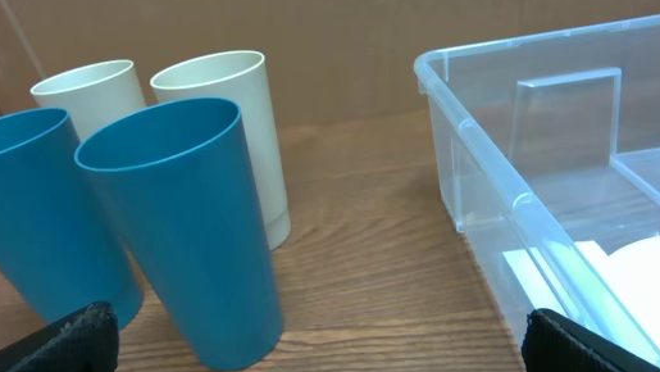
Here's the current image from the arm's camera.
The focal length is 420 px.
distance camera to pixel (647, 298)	0.260 metres
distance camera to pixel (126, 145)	0.253 metres
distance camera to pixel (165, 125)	0.266 metres
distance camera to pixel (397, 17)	0.544 metres
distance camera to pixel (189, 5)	0.540 metres
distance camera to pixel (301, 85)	0.595 metres
